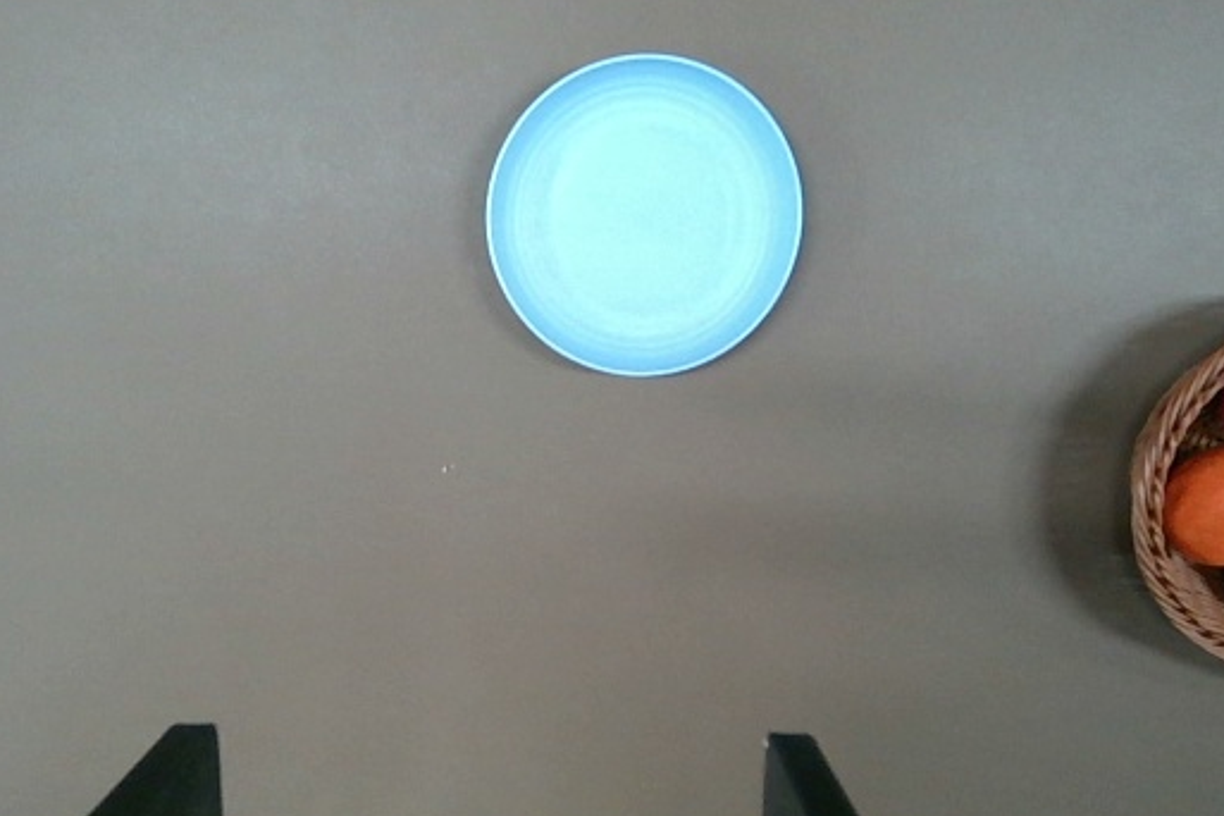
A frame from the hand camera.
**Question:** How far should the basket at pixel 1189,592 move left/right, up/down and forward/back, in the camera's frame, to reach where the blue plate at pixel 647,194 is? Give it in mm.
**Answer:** left by 352mm, up by 258mm, forward by 2mm

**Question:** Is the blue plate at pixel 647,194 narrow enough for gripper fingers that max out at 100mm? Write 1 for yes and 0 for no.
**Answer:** 0

